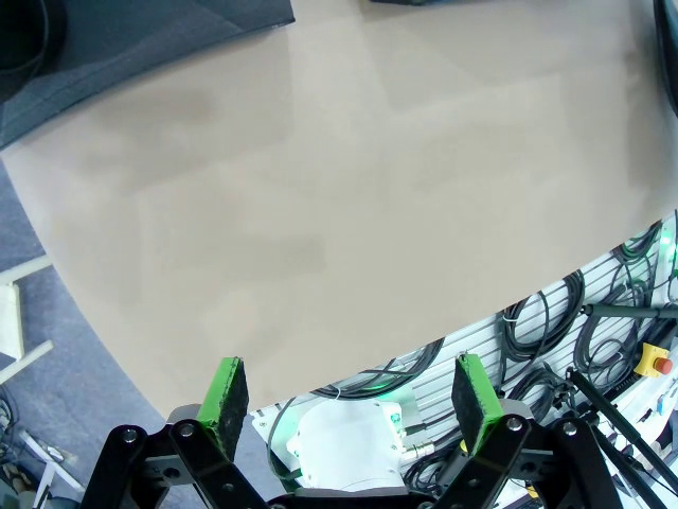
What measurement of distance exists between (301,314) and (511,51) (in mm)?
274

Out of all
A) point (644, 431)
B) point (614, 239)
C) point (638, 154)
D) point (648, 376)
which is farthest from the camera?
point (644, 431)

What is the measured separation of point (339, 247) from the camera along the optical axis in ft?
0.956

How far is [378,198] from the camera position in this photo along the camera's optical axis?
281 mm

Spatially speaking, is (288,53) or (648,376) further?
(648,376)

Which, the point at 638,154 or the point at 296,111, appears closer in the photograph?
the point at 296,111

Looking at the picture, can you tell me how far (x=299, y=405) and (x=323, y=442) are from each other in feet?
0.215

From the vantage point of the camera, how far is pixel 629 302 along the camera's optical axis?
0.623 m

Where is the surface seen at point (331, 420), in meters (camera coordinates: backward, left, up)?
(-0.514, 0.011, -0.233)

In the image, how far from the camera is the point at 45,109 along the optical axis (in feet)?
0.498

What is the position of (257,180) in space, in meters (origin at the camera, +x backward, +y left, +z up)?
(-0.258, 0.056, 0.053)

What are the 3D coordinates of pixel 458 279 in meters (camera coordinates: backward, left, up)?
(-0.326, -0.105, -0.019)

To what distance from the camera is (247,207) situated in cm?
26.4

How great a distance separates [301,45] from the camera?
0.742ft

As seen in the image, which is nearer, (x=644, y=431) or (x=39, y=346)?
(x=644, y=431)

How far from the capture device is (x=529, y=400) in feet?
2.162

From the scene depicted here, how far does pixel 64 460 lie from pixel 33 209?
6.841 feet

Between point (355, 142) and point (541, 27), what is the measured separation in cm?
19.4

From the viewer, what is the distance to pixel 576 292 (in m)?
0.559

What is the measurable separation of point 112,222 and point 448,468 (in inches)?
27.95

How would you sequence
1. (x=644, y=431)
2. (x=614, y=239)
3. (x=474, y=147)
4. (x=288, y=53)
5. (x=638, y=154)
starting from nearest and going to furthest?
(x=288, y=53) < (x=474, y=147) < (x=638, y=154) < (x=614, y=239) < (x=644, y=431)

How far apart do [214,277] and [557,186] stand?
1.014 ft

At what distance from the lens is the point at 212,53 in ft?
0.710
